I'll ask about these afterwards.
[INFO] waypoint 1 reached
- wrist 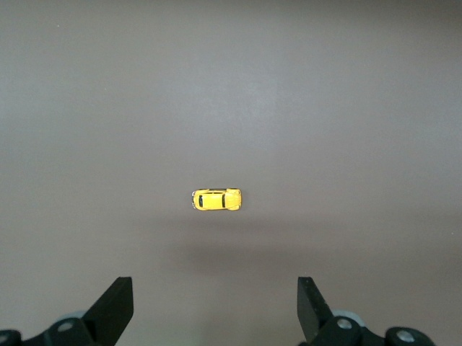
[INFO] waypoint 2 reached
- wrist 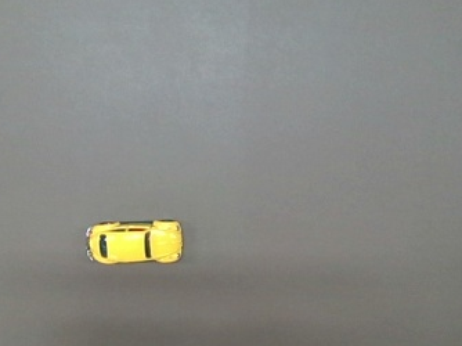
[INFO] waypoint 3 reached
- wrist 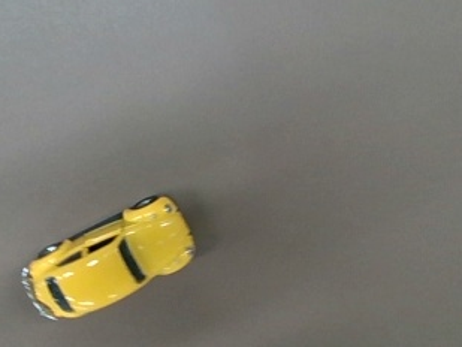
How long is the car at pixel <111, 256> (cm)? 10.7 cm.
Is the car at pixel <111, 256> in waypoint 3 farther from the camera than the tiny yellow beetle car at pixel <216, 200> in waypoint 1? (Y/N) N.
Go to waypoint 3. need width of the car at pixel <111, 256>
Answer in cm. 4.8 cm.
